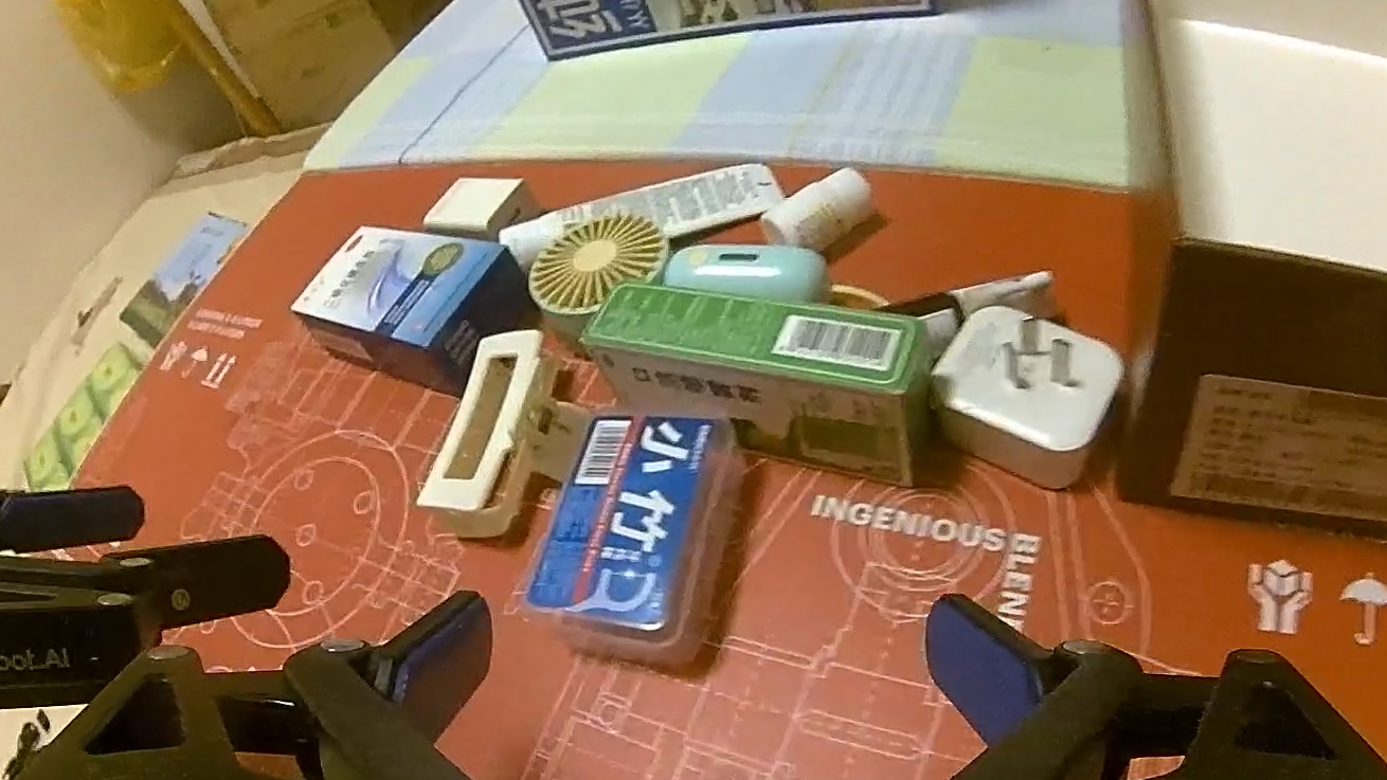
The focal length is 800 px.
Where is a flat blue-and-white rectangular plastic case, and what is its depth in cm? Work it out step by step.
Position in the image: (637, 536)
Edges: (553, 510), (727, 554)
Size in pixels = √((727 − 553)² + (554 − 510)²) = 179 px
Real size ≈ 6.0 cm
Distance from the camera = focal length × real size / size in pixels = 800 × 6.0 / 179 = 26.8 cm
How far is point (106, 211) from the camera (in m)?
1.365
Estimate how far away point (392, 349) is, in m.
0.343
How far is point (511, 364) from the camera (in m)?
0.331
